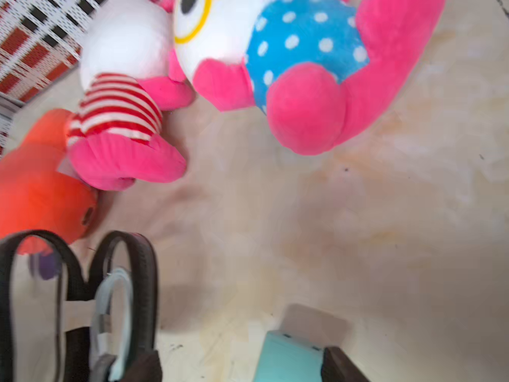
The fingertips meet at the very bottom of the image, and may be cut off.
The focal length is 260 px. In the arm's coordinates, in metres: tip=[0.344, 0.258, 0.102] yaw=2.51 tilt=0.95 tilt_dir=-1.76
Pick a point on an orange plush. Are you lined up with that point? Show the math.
Orange plush: at (31, 197)
Spot straight below the gripper: (295, 357)
Error right in the image ≈ -0.219 m
Error up in the image ≈ 0.118 m
Image right, in the arm's axes = (cos(yaw), sin(yaw)) = (cos(2.51), sin(2.51)) = (-0.807, 0.590)
Image up, in the arm's axes = (-sin(yaw), cos(yaw)) = (-0.590, -0.807)
Move = error right * image right + error up * image up = -0.219 * (-0.807, 0.590) + 0.118 * (-0.590, -0.807) = (0.107, -0.224) m
Target = tip + move = (0.344, 0.258) + (0.107, -0.224) = (0.451, 0.034) m
Distance to move = sqrt(0.107^2 + (-0.224)^2) = 0.248 m
Lined up (within 0.02 m)? 0.248 >= 0.02, so no
